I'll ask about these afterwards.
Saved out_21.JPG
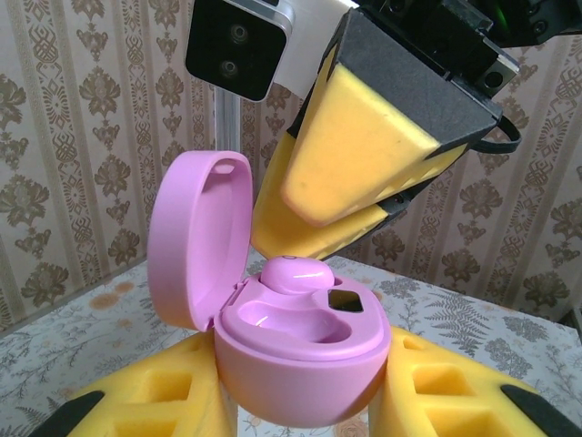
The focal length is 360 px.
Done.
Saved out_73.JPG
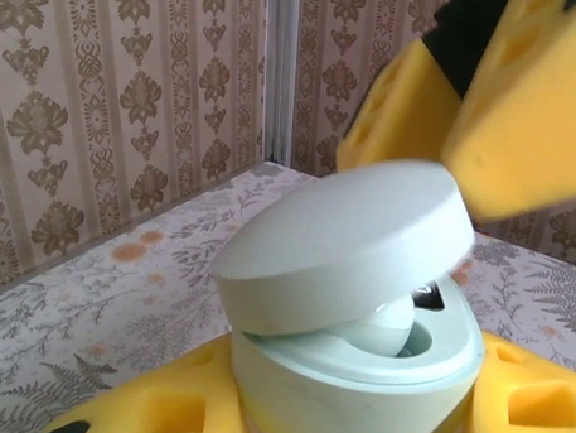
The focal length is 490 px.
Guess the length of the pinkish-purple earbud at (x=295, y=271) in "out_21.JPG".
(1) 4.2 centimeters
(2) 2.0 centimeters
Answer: 2
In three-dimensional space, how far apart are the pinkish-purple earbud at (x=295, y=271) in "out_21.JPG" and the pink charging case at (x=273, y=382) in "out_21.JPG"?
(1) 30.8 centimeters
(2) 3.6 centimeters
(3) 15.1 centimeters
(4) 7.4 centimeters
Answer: 2
